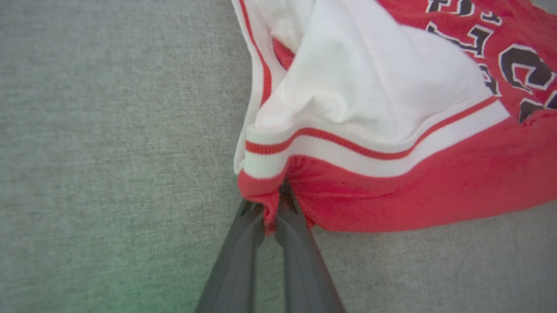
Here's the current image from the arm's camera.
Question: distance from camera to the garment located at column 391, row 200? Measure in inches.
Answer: The depth is 4 in.

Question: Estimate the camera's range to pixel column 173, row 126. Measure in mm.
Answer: Roughly 93 mm from the viewpoint.

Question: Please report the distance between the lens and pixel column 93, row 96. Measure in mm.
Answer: Approximately 89 mm.

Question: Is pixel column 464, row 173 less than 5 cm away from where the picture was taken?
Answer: No

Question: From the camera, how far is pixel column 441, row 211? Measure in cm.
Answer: It's 11 cm away.

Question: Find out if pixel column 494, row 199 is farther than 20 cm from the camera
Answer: No

